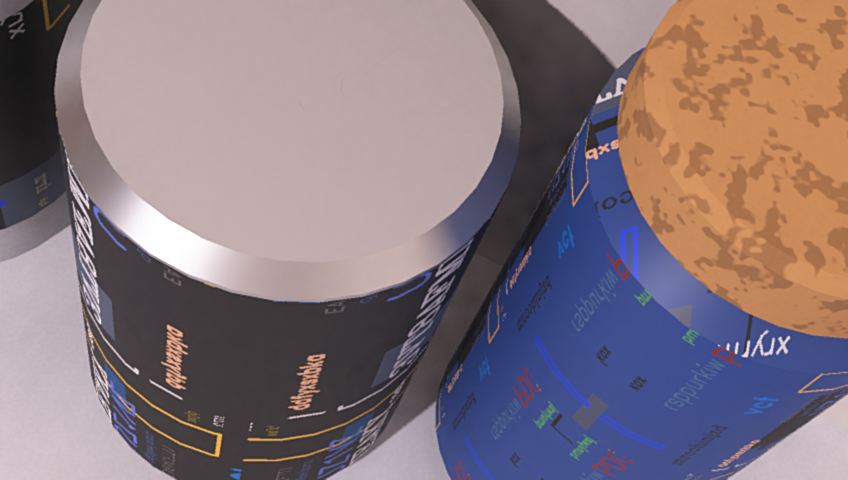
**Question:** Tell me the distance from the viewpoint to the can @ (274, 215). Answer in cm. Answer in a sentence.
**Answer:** I'd say 17.1 centimetres.

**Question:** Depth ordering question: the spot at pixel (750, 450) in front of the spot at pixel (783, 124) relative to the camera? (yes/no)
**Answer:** no

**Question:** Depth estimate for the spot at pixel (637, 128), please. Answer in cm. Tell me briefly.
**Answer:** Maybe 16.3 centimetres.

